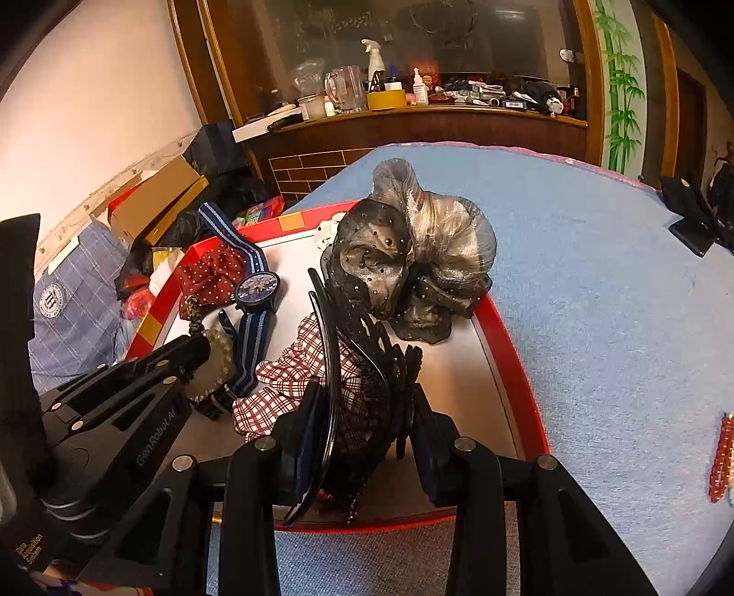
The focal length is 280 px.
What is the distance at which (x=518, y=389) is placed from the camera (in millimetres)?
118

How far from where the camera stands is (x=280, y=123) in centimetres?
76.3

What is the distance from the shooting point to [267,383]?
0.13 metres

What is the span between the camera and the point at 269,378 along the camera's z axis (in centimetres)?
13.1

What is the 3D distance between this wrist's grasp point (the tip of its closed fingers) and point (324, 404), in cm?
3.4

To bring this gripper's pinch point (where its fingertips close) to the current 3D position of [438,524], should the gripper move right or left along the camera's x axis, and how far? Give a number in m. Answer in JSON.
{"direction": "right", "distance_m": 0.034}

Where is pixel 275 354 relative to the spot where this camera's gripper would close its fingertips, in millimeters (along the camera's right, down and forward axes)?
(-58, -12, 50)

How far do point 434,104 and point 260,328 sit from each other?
0.75 metres

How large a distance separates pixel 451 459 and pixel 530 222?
0.28 m

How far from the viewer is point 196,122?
3.530 ft

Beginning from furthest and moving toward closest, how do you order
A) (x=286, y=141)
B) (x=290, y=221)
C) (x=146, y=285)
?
1. (x=286, y=141)
2. (x=146, y=285)
3. (x=290, y=221)

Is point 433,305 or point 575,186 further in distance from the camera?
point 575,186

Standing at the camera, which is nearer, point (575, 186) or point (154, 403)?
point (154, 403)

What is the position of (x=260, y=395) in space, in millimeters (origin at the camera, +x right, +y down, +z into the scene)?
(-49, 38, 127)

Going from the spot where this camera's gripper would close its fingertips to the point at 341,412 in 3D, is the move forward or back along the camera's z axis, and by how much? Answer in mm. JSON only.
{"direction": "back", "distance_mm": 28}

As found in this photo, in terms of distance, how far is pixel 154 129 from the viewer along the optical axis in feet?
2.92

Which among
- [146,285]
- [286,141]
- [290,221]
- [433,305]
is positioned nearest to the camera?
[433,305]

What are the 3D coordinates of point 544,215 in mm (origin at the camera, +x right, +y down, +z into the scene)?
(207, -115, 256)

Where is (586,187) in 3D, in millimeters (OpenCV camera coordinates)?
(355, -203, 301)

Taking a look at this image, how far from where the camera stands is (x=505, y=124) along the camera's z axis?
1.637ft

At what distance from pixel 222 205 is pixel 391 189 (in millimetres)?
973

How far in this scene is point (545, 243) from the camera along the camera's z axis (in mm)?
222

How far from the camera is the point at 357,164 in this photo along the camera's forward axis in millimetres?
481

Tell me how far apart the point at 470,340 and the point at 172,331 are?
0.819 ft

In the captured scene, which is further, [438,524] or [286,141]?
[286,141]

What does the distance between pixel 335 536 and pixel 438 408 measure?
8.4 centimetres

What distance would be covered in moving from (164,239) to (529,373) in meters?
0.99
